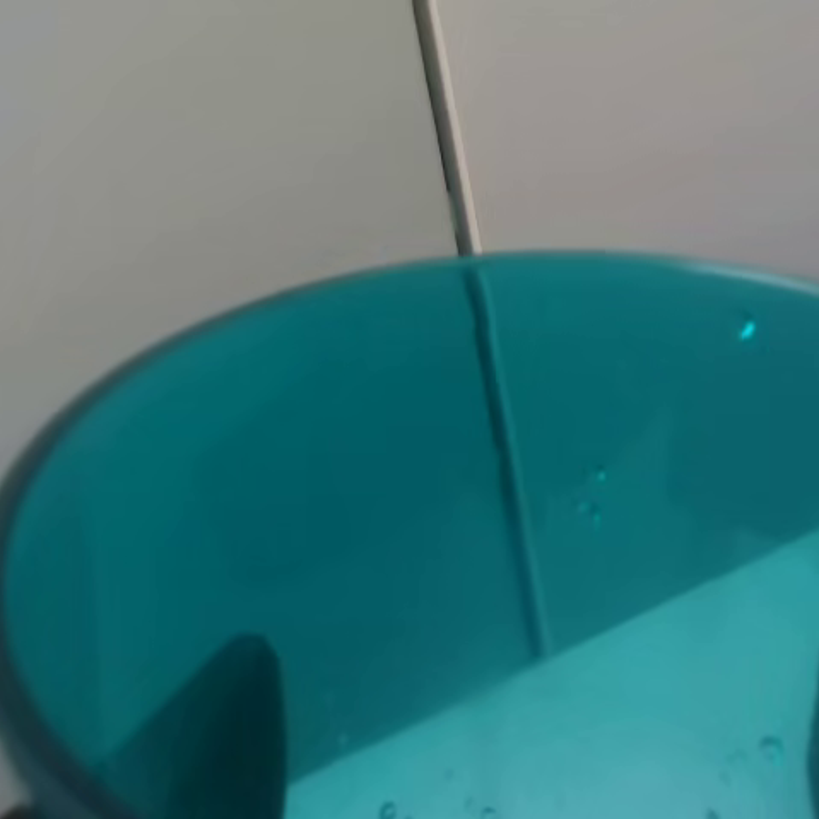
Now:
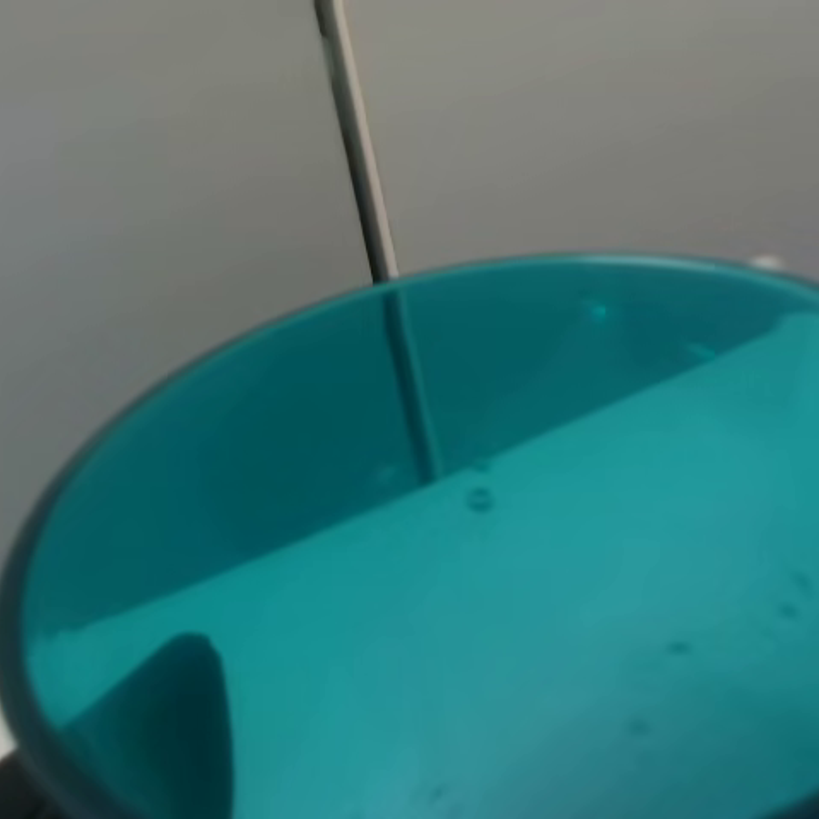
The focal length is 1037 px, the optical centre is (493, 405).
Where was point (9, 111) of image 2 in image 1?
[193, 317]
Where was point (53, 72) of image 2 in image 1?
[229, 284]
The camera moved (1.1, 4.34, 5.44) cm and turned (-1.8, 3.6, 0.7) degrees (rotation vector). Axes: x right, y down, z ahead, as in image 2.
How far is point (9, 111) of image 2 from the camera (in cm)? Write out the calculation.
Same point in image 1: (193, 317)
Lens distortion: small
Without the rotation = (193, 317) rotated by (1.8, -3.6, -0.7) degrees = (119, 286)
Parallax in y = 286 - 111 = 175 px
Pixels from centre = 286 - 405 = -119 px
Depth = (focal length * move down - pixels from centre * move ahead) / parallax = (1037 * 4.34 - (-119) * 5.44) / 175 = (4500.58 - (-647.36)) / 175 = 5147.94 / 175 = 29.4 cm
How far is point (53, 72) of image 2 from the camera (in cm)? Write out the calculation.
Same point in image 1: (229, 284)
Lens distortion: small
Without the rotation = (229, 284) rotated by (1.8, -3.6, -0.7) degrees = (155, 252)
Parallax in y = 252 - 72 = 180 px
Pixels from centre = 252 - 405 = -153 px
Depth = (focal length * move down - pixels from centre * move ahead) / parallax = (1037 * 4.34 - (-153) * 5.44) / 180 = (4500.58 - (-832.32)) / 180 = 5332.9 / 180 = 29.6 cm
